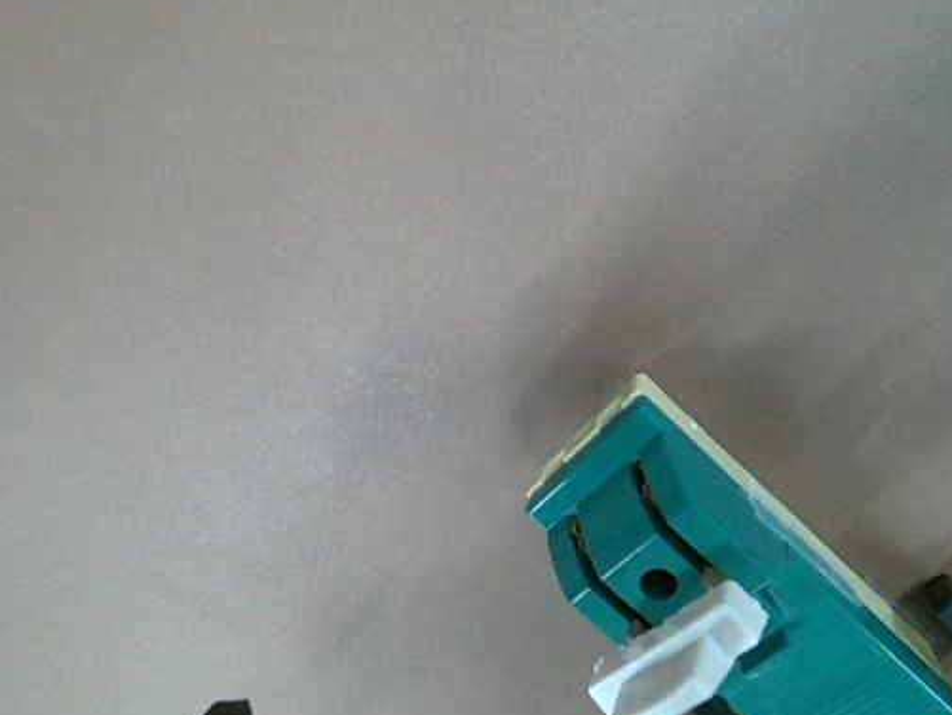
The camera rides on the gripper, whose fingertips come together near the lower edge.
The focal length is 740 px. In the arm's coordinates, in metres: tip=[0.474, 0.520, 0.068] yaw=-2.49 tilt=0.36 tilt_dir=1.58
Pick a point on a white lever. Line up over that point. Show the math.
White lever: at (652, 681)
Spot straight below the gripper: (530, 551)
Gap right in the image ≈ 0.039 m
Gap up in the image ≈ 0.009 m, ignoring height (the point only appears below the landing spot because of the viewpoint)
Image right, in the arm's axes = (cos(yaw), sin(yaw)) = (cos(-2.49), sin(-2.49)) = (-0.795, -0.606)
Image up, in the arm's axes = (-sin(yaw), cos(yaw)) = (0.606, -0.795)
Move = gap right · image right + gap up · image up = 0.039 · (-0.795, -0.606) + 0.009 · (0.606, -0.795) = (-0.026, -0.031) m
Target = tip + move = (0.474, 0.520) + (-0.026, -0.031) = (0.448, 0.489) m
Distance to move = √((-0.026)² + (-0.031)²) = 0.040 m
Lined up already (within 0.02 m)? 0.040 ≥ 0.02, so no
